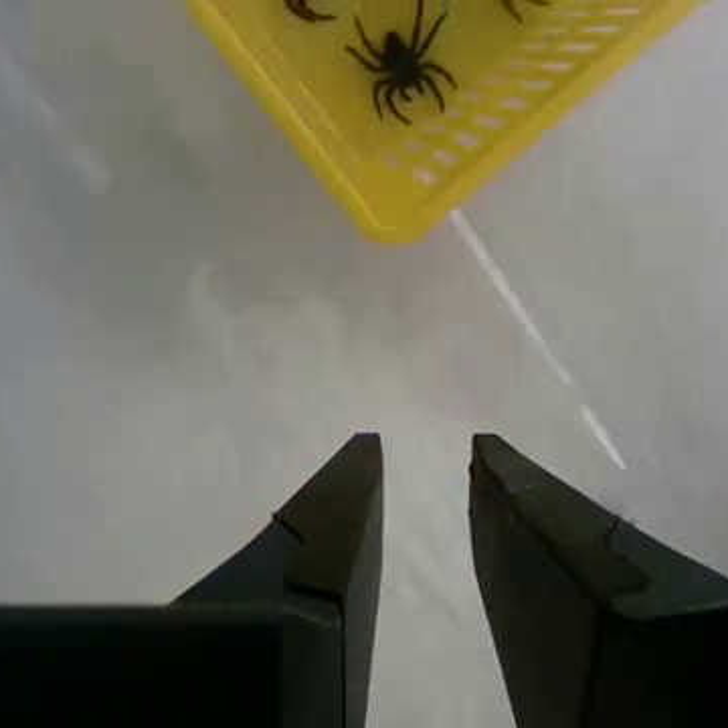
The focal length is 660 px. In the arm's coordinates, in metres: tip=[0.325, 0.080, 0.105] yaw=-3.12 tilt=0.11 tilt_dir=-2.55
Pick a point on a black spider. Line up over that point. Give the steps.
Black spider: at (395, 61)
Spot straight below the gripper: (380, 318)
Error right in the picture ≈ 0.005 m
Error up in the picture ≈ 0.077 m
Picture right, in the arm's axes = (cos(yaw), sin(yaw)) = (cos(-3.12), sin(-3.12)) = (-1.000, -0.022)
Picture up, in the arm's axes = (-sin(yaw), cos(yaw)) = (0.022, -1.000)
Move = error right × picture right + error up × picture up = 0.005 × (-1.000, -0.022) + 0.077 × (0.022, -1.000) = (-0.003, -0.077) m
New position = tip + move = (0.325, 0.080) + (-0.003, -0.077) = (0.322, 0.003) m
Distance to move = √((-0.003)² + (-0.077)²) = 0.077 m
Already lined up (within 0.02 m)? 0.077 ≥ 0.02, so no
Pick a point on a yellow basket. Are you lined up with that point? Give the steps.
Yellow basket: at (401, 170)
Spot straight below the gripper: (380, 318)
Error right in the picture ≈ 0.004 m
Error up in the picture ≈ 0.047 m
Picture right, in the arm's axes = (cos(yaw), sin(yaw)) = (cos(-3.12), sin(-3.12)) = (-1.000, -0.022)
Picture up, in the arm's axes = (-sin(yaw), cos(yaw)) = (0.022, -1.000)
Move = error right × picture right + error up × picture up = 0.004 × (-1.000, -0.022) + 0.047 × (0.022, -1.000) = (-0.003, -0.047) m
New position = tip + move = (0.325, 0.080) + (-0.003, -0.047) = (0.322, 0.033) m
Distance to move = √((-0.003)² + (-0.047)²) = 0.047 m
Lined up (within 0.02 m)? 0.047 ≥ 0.02, so no
